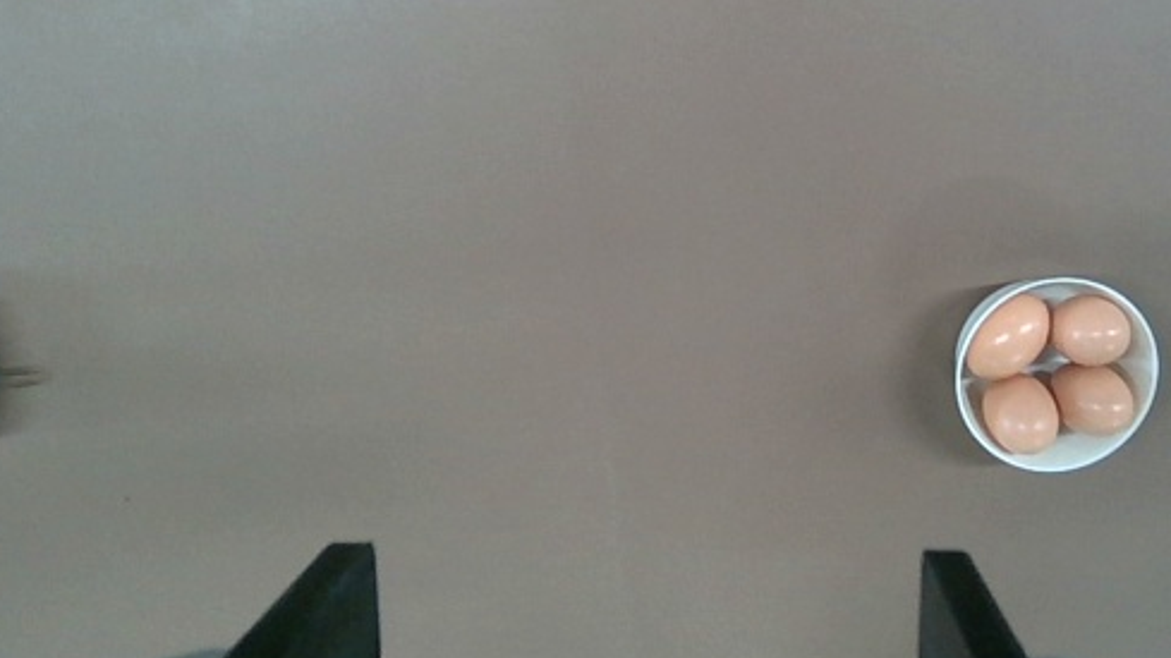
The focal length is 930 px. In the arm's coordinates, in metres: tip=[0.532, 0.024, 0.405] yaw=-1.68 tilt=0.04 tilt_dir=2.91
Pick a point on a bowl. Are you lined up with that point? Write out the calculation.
Bowl: pixel (1076, 453)
Going straight down, the gripper lands at: (695, 226)
Gap right in the image ≈ 0.224 m
Gap up in the image ≈ -0.133 m
Image right, in the arm's axes = (cos(yaw), sin(yaw)) = (cos(-1.68), sin(-1.68)) = (-0.109, -0.994)
Image up, in the arm's axes = (-sin(yaw), cos(yaw)) = (0.994, -0.109)
Move = gap right * image right + gap up * image up = 0.224 * (-0.109, -0.994) + (-0.133) * (0.994, -0.109) = (-0.157, -0.208) m
Target = tip + move = (0.532, 0.024) + (-0.157, -0.208) = (0.375, -0.184) m
Length of the move = sqrt((-0.157)^2 + (-0.208)^2) = 0.261 m
Lined up (within 0.02 m)? 0.261 >= 0.02, so no
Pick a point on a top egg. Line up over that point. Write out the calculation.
Top egg: pixel (1090, 329)
Going straight down, the gripper lands at: (695, 226)
Gap right in the image ≈ 0.227 m
Gap up in the image ≈ -0.057 m
Image right, in the arm's axes = (cos(yaw), sin(yaw)) = (cos(-1.68), sin(-1.68)) = (-0.109, -0.994)
Image up, in the arm's axes = (-sin(yaw), cos(yaw)) = (0.994, -0.109)
Move = gap right * image right + gap up * image up = 0.227 * (-0.109, -0.994) + (-0.057) * (0.994, -0.109) = (-0.081, -0.219) m
Target = tip + move = (0.532, 0.024) + (-0.081, -0.219) = (0.451, -0.195) m
Length of the move = sqrt((-0.081)^2 + (-0.219)^2) = 0.233 m
Lined up already (within 0.02 m)? 0.233 >= 0.02, so no
